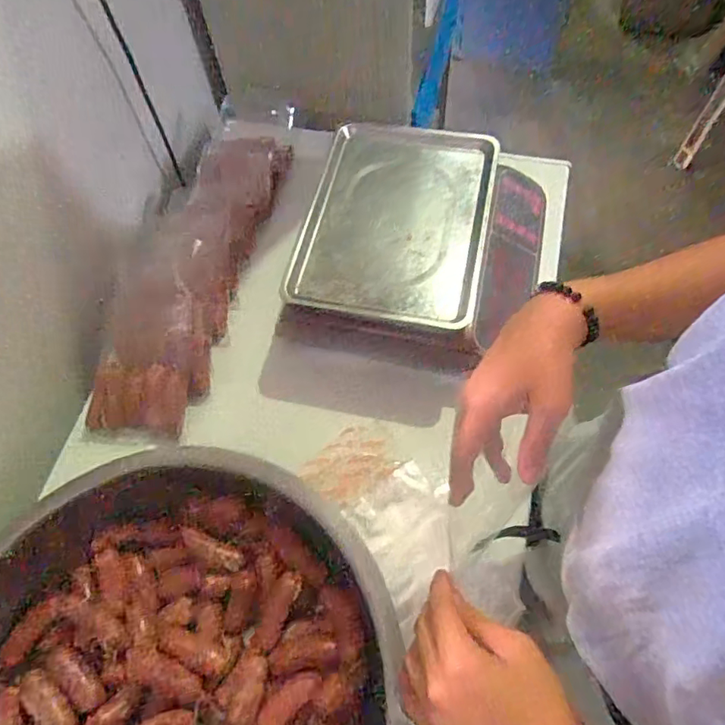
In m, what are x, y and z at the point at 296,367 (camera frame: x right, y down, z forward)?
(-0.085, 0.006, 0.724)

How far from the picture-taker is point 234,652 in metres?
0.593

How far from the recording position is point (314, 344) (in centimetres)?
72.6

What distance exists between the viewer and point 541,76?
3.472 ft

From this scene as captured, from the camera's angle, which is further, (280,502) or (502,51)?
(502,51)

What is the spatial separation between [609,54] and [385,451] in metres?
0.900

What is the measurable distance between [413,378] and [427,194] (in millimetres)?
256

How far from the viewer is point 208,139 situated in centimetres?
92.5

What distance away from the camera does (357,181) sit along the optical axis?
2.521 feet

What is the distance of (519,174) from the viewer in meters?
0.826

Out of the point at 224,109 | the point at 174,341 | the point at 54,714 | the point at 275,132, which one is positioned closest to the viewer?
the point at 54,714

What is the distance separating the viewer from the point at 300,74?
919 mm

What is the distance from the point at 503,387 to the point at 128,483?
407 millimetres

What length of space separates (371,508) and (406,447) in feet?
0.286

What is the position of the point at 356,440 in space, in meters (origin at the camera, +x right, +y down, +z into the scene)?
(-0.008, 0.096, 0.691)

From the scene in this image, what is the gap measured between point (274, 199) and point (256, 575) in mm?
581

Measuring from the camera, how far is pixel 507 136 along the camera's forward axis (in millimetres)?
1165

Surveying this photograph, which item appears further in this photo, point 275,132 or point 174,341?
point 275,132

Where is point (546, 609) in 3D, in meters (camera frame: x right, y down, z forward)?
(0.192, 0.258, 0.585)

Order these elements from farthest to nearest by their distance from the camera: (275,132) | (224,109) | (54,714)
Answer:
(275,132)
(224,109)
(54,714)

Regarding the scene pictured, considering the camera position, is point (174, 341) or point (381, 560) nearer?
point (381, 560)

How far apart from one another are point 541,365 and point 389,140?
49.1cm

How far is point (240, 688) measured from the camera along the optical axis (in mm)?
577
